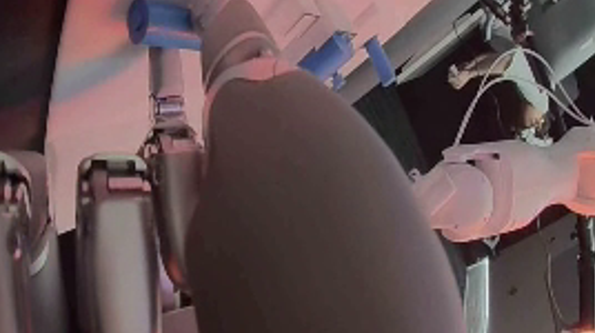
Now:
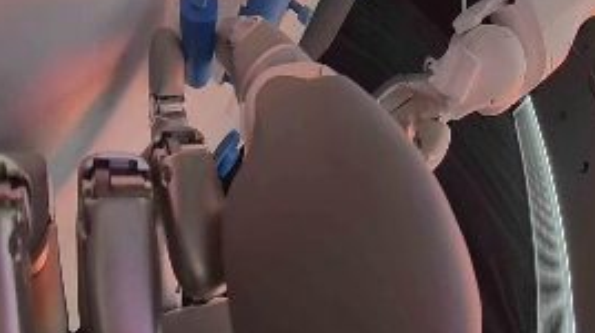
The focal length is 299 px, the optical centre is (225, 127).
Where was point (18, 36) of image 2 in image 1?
out of view
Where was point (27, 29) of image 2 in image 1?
out of view
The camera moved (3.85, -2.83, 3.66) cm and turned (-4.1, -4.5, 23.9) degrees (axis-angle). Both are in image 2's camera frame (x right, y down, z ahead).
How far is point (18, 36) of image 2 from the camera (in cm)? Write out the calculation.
In image 1: out of view, so can't triangulate
Depth by eye ≈ 7.5 cm
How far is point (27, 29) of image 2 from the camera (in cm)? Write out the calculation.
In image 1: out of view, so can't triangulate
Depth by eye ≈ 7.6 cm
